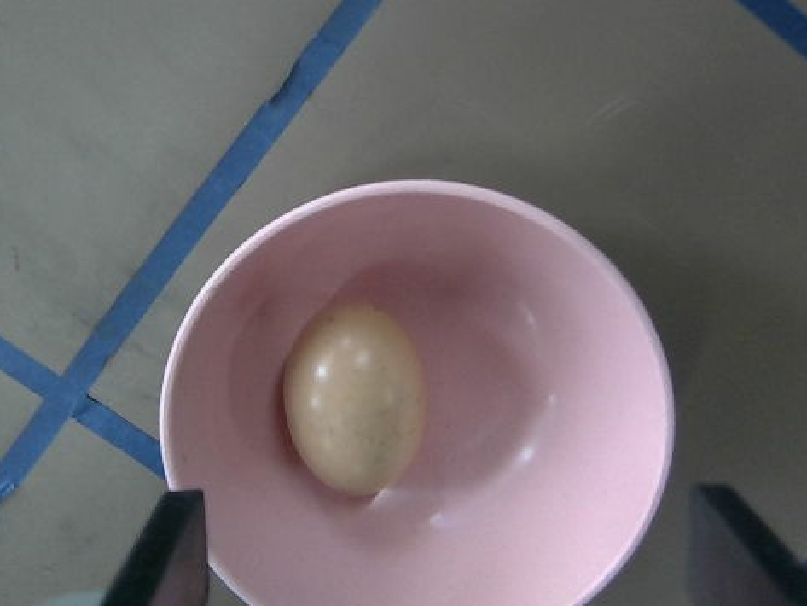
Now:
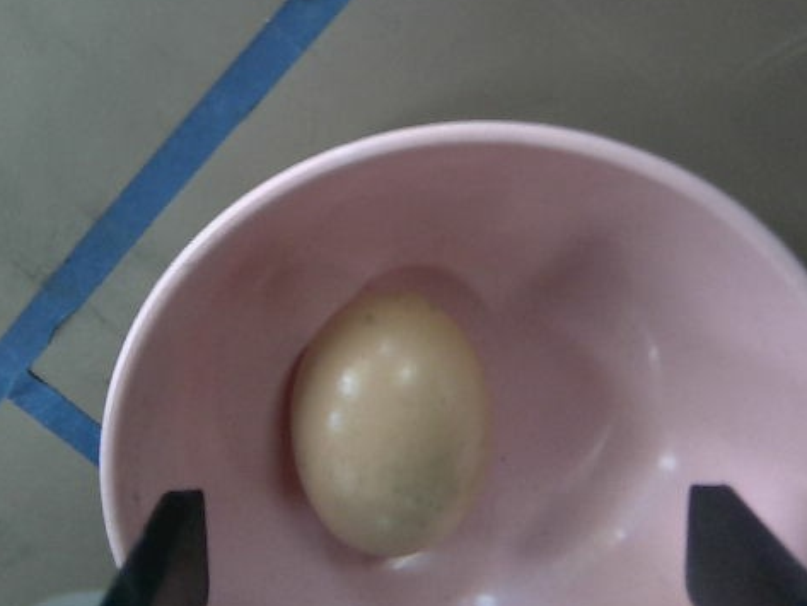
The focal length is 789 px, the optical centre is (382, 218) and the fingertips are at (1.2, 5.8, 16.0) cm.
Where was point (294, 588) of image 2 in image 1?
[298, 534]
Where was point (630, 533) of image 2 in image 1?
[533, 455]
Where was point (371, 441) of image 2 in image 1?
[341, 411]
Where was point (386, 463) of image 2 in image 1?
[353, 426]
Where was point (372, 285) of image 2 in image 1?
[335, 299]
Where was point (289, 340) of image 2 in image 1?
[279, 346]
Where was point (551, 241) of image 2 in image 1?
[456, 256]
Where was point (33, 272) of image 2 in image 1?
[87, 319]
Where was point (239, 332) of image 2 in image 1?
[244, 341]
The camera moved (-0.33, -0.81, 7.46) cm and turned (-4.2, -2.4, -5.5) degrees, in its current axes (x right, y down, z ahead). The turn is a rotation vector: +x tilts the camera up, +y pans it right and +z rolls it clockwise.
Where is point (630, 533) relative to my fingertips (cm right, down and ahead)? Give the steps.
Same point in image 1: (533, 455)
Lens distortion: small
With the camera's turn undone = (533, 455) rotated by (4.2, 2.4, 5.5) degrees = (544, 410)
Parallax in y = 410 - 533 = -123 px
Pixels from centre = 410 - 218 = 192 px
Depth = (focal length * move down - pixels from centre * move ahead) / parallax = (789 * (-0.81) - 192 * 7.46) / (-123) = (-639.09 - 1432.32) / (-123) = -2071.41 / (-123) = 16.8 cm
Right of the camera = (x - centre x) * depth / focal length = (630 - 382) * 16.8 / 789 = 5.3 cm
Down from the camera = (y - centre y) * depth / focal length = (533 - 218) * 16.8 / 789 = 6.7 cm
From the fingertips = (right, down, depth) - fingertips = (5.3, 6.7, 16.8) - (1.2, 5.8, 16.0) = (4.1, 0.9, 0.8) cm
Between the fingers? maybe
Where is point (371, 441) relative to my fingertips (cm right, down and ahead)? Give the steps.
Same point in image 1: (341, 411)
Lens distortion: small
With the camera's turn undone = (341, 411) rotated by (4.2, 2.4, 5.5) degrees = (359, 347)
Parallax in y = 347 - 441 = -94 px
Pixels from centre = 347 - 218 = 129 px
Depth = (focal length * move down - pixels from centre * move ahead) / parallax = (789 * (-0.81) - 129 * 7.46) / (-94) = (-639.09 - 962.34) / (-94) = -1601.43 / (-94) = 17.0 cm
Right of the camera = (x - centre x) * depth / focal length = (371 - 382) * 17.0 / 789 = -0.2 cm
Down from the camera = (y - centre y) * depth / focal length = (441 - 218) * 17.0 / 789 = 4.8 cm
From the fingertips = (right, down, depth) - fingertips = (-0.2, 4.8, 17.0) - (1.2, 5.8, 16.0) = (-1.4, -1.0, 1.0) cm
Between the fingers? maybe
